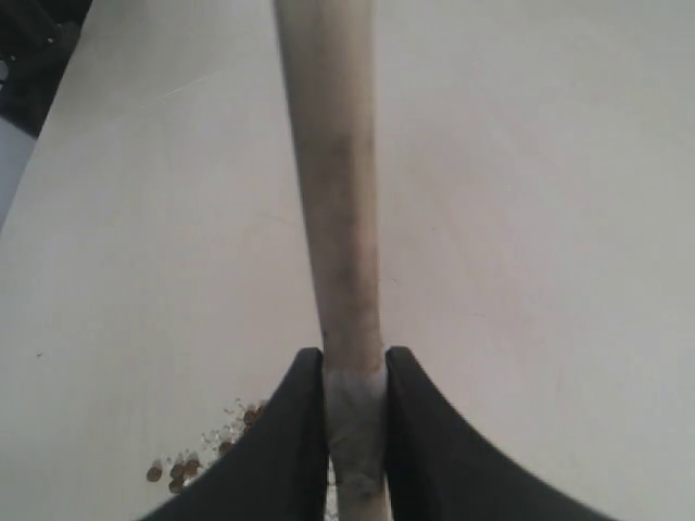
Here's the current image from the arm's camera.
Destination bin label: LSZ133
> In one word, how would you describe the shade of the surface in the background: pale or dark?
Pale
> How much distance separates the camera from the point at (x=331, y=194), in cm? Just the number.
7.6
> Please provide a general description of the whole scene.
A long, pale, slightly translucent strip or rod runs vertically through the middle of the view, with its lower part between two dark gripper fingers. Behind it is a plain, pale surface with a cluster of small brown pieces and tiny clear bits near the bottom. A dark object is partly visible in the upper left corner.
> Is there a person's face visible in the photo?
No, there is no face visible in the photo.
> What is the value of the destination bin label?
The destination bin label is LSZ133.
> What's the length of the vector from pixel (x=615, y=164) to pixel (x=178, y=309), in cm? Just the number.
31.1
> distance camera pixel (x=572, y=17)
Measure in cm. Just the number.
45.5
